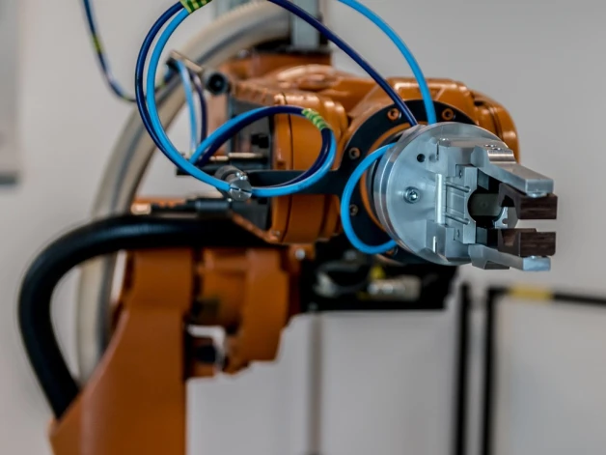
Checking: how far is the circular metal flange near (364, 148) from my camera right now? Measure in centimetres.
111.0
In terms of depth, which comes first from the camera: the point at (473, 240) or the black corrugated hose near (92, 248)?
point at (473, 240)
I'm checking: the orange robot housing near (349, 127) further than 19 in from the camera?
yep
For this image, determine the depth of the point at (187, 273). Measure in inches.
54.0
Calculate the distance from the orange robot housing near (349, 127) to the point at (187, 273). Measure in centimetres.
34.0
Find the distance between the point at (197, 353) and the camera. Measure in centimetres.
140.6
